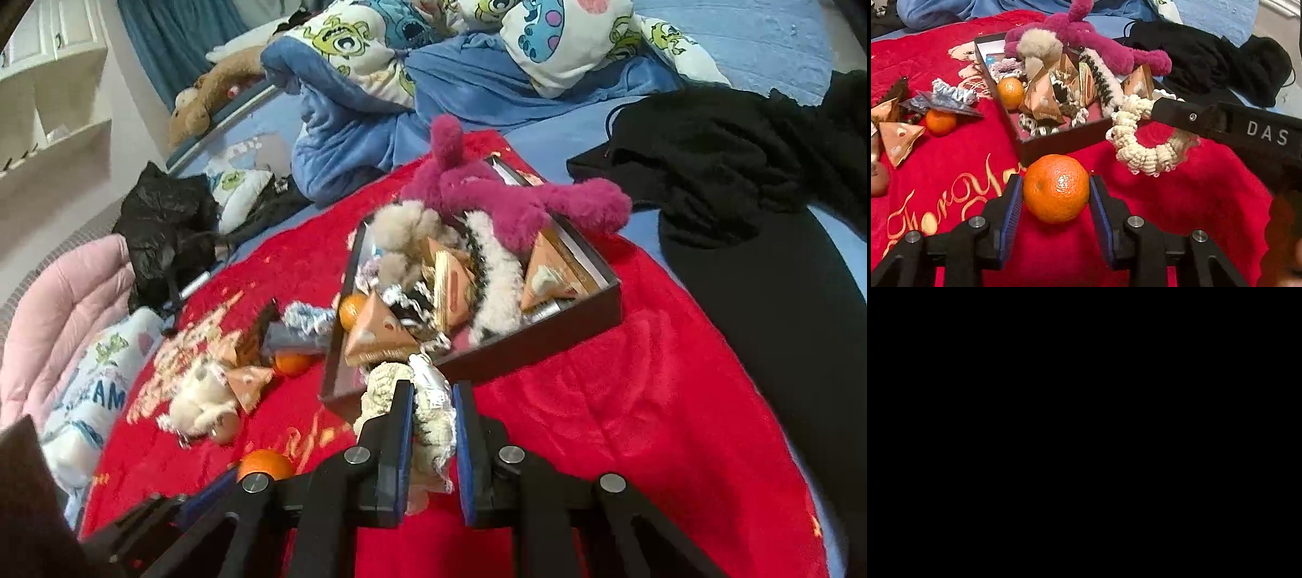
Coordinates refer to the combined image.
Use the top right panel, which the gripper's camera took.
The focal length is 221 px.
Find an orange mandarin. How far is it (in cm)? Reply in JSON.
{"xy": [1056, 188], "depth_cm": 10.7}
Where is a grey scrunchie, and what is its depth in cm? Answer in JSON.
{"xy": [953, 95], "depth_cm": 25.3}
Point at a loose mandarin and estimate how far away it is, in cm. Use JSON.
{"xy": [941, 122], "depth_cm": 22.9}
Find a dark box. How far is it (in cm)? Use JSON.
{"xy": [1054, 147], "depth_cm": 21.2}
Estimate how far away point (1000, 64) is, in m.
0.34
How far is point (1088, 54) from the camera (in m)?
0.31
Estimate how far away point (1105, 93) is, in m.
0.27
